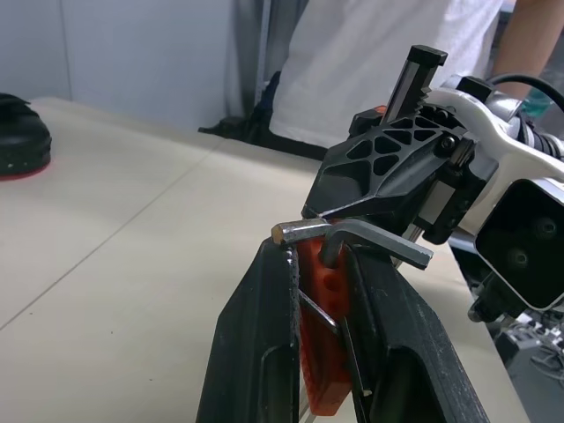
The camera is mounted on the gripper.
Point (x=75, y=294) — depth? (Unit: meters) Just the number. 0.272
Is point (x=208, y=164) in excess of 0.4 m from the lens? Return a boolean. True
how far is point (x=394, y=268) from point (x=75, y=294) in real life
(Unit: meters) Just the number. 0.276
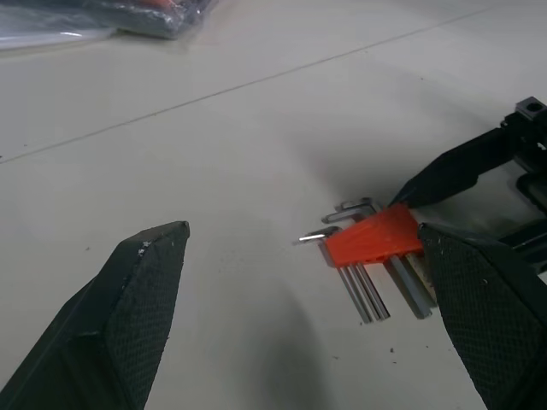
Point (x=409, y=269) — depth? (Unit: meters) Just the number. 0.155
Is point (x=144, y=284) in excess of 0.2 m from the lens? Return a boolean. False
how far is point (x=520, y=231) from point (x=80, y=319) in real life
(Unit: meters) Just the number. 0.166
